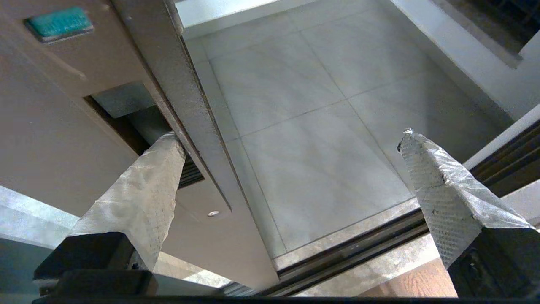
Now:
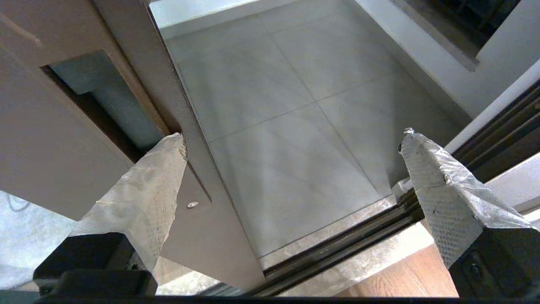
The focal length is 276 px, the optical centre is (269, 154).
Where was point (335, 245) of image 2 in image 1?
[366, 242]
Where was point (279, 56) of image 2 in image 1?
[309, 53]
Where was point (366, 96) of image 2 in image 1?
[398, 93]
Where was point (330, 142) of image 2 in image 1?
[361, 139]
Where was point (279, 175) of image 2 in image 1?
[309, 170]
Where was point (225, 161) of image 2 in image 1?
[255, 155]
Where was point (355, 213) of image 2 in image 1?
[387, 210]
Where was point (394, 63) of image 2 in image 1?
[427, 61]
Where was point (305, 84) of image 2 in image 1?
[335, 81]
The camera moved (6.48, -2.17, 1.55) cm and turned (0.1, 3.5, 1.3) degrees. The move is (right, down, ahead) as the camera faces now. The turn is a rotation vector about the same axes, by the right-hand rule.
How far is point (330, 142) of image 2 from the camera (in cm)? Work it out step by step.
In image 1: (361, 139)
Lens distortion: small
Without the rotation = (361, 139) rotated by (-0.1, -3.5, -1.3) degrees = (342, 138)
Shift in x = 342 - 330 = 12 px
Pixels from centre = 342 - 269 = 73 px
Depth = (focal length * move right - pixels from centre * move ahead) / shift = (276 * 6.48 - 73 * 1.55) / 12 = (1788.48 - 113.15) / 12 = 1675.33 / 12 = 139.6 cm
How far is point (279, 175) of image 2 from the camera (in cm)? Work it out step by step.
In image 1: (309, 170)
Lens distortion: small
Without the rotation = (309, 170) rotated by (-0.1, -3.5, -1.3) degrees = (292, 170)
Shift in x = 292 - 279 = 13 px
Pixels from centre = 292 - 269 = 23 px
Depth = (focal length * move right - pixels from centre * move ahead) / shift = (276 * 6.48 - 23 * 1.55) / 13 = (1788.48 - 35.65) / 13 = 1752.83 / 13 = 134.8 cm
